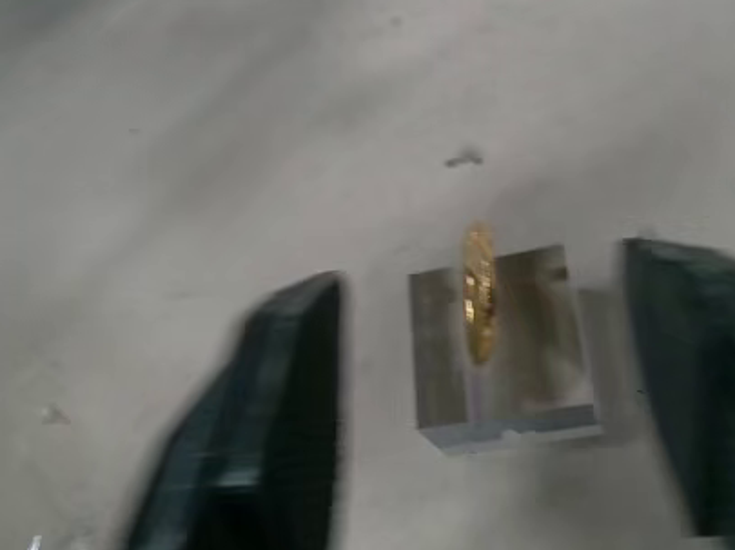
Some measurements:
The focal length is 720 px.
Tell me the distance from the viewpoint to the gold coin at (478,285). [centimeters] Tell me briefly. 12.2 cm.
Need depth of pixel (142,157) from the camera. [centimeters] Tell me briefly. About 19.6 cm from the camera.
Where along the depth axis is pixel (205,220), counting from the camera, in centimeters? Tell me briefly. It's roughly 17.9 cm from the lens.
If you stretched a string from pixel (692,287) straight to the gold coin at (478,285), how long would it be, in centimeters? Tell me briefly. I'd say 4.8 cm.
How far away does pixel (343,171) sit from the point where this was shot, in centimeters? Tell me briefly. 17.2 cm or so.
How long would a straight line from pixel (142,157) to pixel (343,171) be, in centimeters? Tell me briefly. It comes to 6.0 cm.
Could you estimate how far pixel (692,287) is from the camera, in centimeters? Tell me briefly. Approximately 7.7 cm.
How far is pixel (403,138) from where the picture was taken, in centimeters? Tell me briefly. Somewhere near 17.1 cm.
